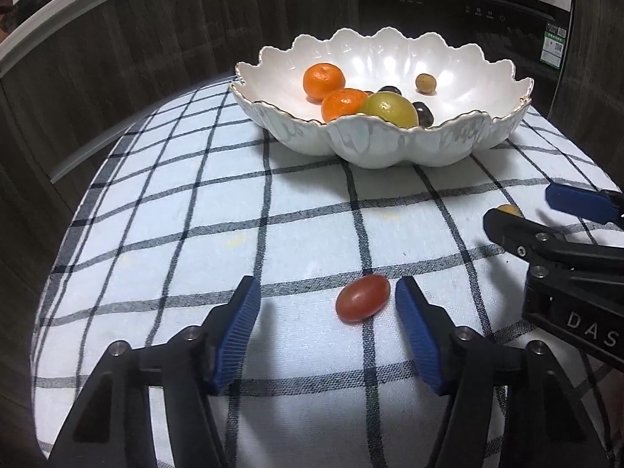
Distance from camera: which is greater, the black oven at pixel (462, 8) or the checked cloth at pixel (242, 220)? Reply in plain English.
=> Depth comparison of the black oven at pixel (462, 8) and the checked cloth at pixel (242, 220): the farther is the black oven.
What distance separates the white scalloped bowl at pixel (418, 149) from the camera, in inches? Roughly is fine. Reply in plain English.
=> The white scalloped bowl at pixel (418, 149) is at a depth of 6 inches.
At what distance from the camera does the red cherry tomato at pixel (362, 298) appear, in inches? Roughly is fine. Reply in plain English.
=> The camera is separated from the red cherry tomato at pixel (362, 298) by 5 inches.
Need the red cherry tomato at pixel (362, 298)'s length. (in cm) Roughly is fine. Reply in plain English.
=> Based on the photo, the length of the red cherry tomato at pixel (362, 298) is estimated at 3 centimeters.
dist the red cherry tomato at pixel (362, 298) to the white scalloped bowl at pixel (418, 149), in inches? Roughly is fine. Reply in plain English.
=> Going straight from the red cherry tomato at pixel (362, 298) to the white scalloped bowl at pixel (418, 149) covers 4 inches.
